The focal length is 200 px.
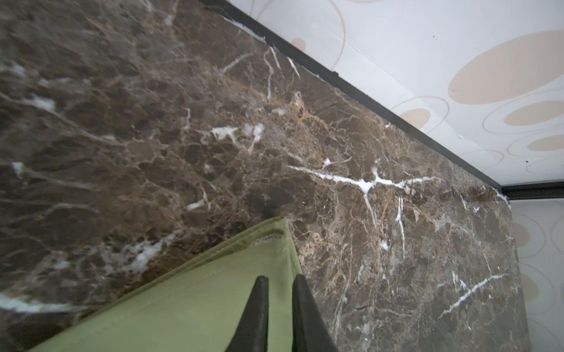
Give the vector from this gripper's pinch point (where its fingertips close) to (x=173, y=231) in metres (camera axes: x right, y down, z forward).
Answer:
(-0.067, -0.018, 0.033)

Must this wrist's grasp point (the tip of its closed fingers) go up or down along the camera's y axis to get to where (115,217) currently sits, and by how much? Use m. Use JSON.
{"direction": "up", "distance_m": 0.029}

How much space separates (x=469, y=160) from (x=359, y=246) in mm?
393

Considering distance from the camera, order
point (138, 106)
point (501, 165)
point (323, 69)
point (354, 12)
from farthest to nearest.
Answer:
point (501, 165), point (323, 69), point (354, 12), point (138, 106)

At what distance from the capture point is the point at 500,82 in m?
0.244

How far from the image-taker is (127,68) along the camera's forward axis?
0.127m

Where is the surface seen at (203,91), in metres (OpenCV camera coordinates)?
(-0.058, -0.059, 0.149)

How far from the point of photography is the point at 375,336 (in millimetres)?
197

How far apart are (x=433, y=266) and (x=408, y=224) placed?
73 millimetres

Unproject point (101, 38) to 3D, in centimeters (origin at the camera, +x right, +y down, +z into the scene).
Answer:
(-11.1, -8.0, 12.3)

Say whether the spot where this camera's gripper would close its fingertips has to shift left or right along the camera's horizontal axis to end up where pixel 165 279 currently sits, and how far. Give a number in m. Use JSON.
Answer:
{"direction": "left", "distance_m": 0.069}

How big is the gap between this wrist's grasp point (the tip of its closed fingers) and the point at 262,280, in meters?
0.011

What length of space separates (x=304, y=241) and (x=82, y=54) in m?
0.193

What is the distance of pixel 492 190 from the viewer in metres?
0.414

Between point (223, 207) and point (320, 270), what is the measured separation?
0.102 metres

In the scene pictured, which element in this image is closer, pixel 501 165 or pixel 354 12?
pixel 354 12

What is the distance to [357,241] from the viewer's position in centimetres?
20.4

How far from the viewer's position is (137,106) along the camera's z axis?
12.7cm

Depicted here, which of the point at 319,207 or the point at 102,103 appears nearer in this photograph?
the point at 102,103

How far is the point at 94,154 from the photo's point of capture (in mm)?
113

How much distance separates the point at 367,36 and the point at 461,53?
107 millimetres

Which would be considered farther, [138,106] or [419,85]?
[419,85]

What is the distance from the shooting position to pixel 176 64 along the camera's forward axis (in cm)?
14.3

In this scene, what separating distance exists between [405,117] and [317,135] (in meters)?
0.209

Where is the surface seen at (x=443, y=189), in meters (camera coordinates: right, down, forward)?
(0.259, 0.020, 0.312)

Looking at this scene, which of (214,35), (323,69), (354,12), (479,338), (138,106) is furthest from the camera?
(479,338)

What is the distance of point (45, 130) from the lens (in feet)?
0.345
